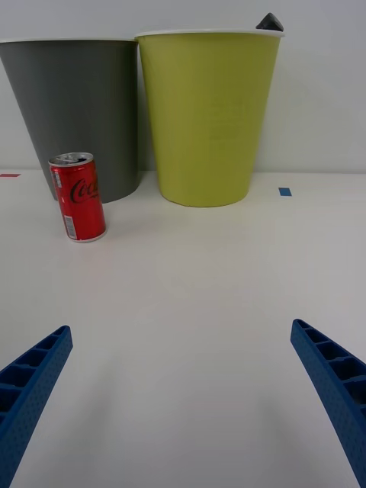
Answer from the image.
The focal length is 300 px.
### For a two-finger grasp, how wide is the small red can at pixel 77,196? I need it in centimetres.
It's about 4.9 centimetres across.

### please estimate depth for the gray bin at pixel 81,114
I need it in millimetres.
About 413 millimetres.

